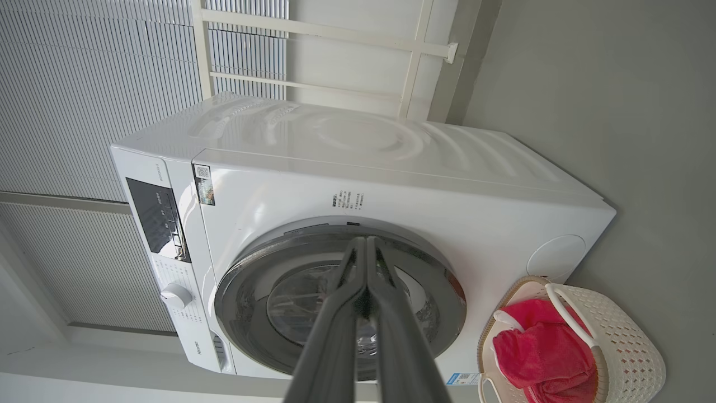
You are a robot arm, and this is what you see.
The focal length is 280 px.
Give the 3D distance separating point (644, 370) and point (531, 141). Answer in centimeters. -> 55.4
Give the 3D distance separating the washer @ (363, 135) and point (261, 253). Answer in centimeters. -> 33.0
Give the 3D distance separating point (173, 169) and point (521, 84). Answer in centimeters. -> 88.8
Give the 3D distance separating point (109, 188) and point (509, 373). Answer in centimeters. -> 187.9
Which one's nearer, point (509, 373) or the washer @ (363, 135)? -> point (509, 373)
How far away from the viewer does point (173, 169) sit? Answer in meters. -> 0.392
